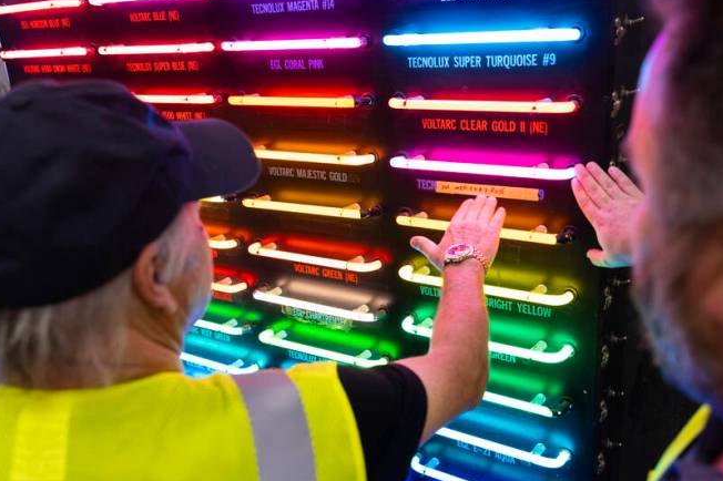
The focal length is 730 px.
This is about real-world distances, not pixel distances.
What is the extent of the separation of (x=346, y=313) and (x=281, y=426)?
1.32 m

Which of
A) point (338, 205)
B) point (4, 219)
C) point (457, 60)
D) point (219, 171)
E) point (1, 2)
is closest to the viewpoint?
point (4, 219)

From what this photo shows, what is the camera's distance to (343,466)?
1.26m

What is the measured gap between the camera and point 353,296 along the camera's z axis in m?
2.63

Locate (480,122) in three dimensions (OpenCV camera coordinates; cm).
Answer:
(35, -35, 214)

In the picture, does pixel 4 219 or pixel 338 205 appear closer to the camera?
pixel 4 219

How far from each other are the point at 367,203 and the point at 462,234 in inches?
22.5

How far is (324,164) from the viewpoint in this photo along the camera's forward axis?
2532 millimetres

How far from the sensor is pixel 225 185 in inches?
55.8

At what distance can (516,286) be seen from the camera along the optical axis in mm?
2228

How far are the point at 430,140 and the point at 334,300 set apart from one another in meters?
0.75

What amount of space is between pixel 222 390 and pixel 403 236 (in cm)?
126

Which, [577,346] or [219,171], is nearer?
[219,171]

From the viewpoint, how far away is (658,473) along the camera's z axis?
1.07 m

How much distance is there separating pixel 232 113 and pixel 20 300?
1703mm

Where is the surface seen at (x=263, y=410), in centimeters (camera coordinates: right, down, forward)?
(-17, 29, 123)

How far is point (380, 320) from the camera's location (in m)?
2.58

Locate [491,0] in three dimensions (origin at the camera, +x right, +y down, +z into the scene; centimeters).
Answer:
(36, -66, 200)

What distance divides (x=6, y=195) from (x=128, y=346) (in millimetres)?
305

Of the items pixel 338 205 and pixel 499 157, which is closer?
pixel 499 157

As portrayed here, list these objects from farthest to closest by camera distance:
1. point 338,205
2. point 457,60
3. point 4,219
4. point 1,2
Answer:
point 1,2 > point 338,205 > point 457,60 > point 4,219

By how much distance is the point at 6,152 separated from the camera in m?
1.10

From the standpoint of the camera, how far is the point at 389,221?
245 cm
